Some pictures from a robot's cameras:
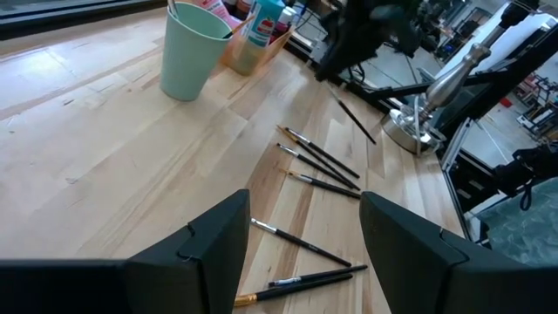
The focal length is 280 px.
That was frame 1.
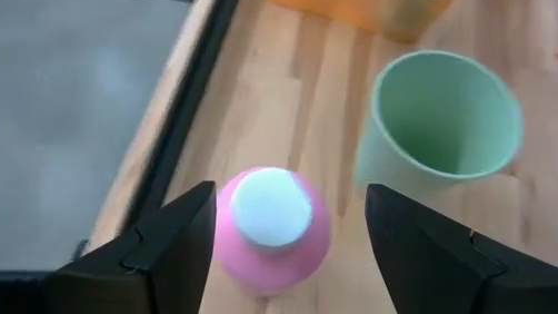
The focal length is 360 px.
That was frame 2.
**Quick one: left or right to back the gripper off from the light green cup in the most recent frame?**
left

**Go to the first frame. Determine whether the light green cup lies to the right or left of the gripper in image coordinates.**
left

